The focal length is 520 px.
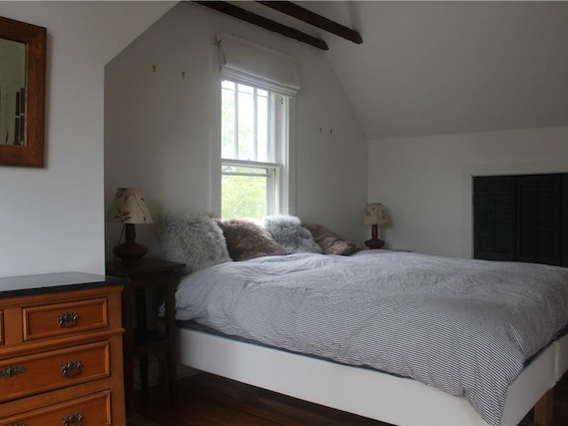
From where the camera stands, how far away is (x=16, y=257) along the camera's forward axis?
227 centimetres

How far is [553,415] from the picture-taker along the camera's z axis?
3017 mm

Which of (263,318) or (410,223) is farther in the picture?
(410,223)

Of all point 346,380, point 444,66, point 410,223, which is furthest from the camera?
point 410,223

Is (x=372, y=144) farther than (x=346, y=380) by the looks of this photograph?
Yes

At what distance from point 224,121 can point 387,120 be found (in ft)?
6.91

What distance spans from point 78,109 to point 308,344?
1.60 meters

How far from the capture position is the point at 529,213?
16.4ft

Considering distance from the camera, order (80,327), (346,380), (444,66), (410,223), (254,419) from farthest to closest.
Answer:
(410,223)
(444,66)
(254,419)
(346,380)
(80,327)

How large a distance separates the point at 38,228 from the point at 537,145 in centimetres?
439

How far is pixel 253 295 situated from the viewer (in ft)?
9.48

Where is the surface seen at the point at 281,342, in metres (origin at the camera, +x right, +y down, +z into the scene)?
(-0.02, 0.68, 2.75)

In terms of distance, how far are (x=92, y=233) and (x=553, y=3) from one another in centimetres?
366

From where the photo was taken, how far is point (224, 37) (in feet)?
13.4

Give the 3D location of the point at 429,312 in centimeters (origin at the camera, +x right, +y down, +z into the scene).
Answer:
(64, 44, 231)

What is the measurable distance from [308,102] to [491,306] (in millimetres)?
3173

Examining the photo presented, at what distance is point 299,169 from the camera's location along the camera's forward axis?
4.93 m

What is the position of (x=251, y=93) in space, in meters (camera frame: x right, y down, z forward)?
(-0.28, -1.02, 4.46)

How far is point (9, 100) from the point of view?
224 cm

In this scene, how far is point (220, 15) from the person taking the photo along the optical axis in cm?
414

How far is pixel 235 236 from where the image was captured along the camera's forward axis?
12.5ft

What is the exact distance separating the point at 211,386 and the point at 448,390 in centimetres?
189
